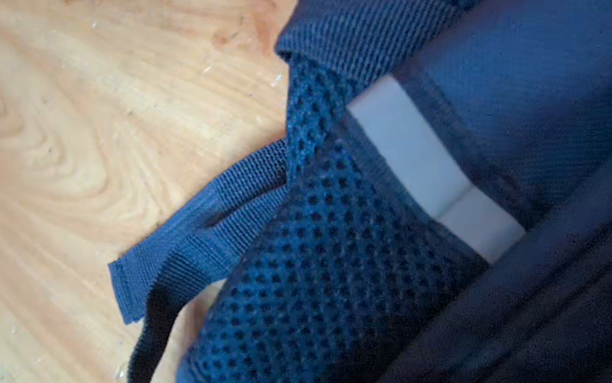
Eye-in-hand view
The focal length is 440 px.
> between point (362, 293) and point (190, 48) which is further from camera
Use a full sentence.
Between point (362, 293) and point (190, 48), the more distant from the lens is point (190, 48).
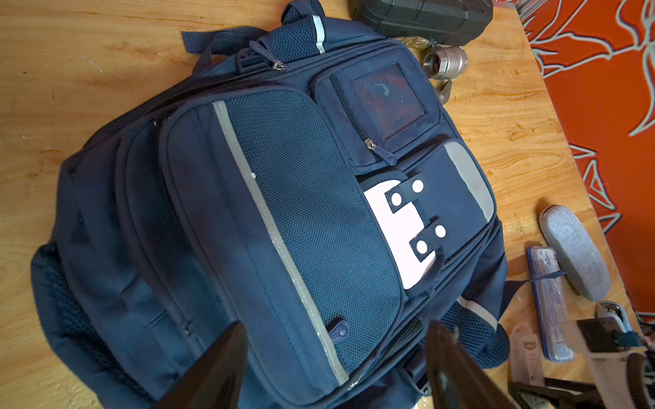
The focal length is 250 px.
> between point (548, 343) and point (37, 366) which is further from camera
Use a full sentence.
Between point (548, 343) and point (37, 366), the more distant from the lens is point (548, 343).
